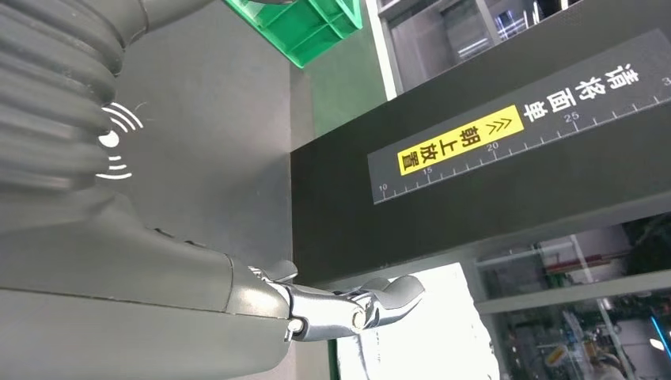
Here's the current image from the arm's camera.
Input: How far does the surface at <335, 348> lie from the point of view of this shot?
Output: Roughly 35.2 cm
Input: How far away does the surface at <367, 343> sit from the point where this was shot?
Output: Roughly 36.6 cm
Input: What distance separates the surface at <335, 348> from the surface at <367, 343>?
Output: Roughly 3.8 cm
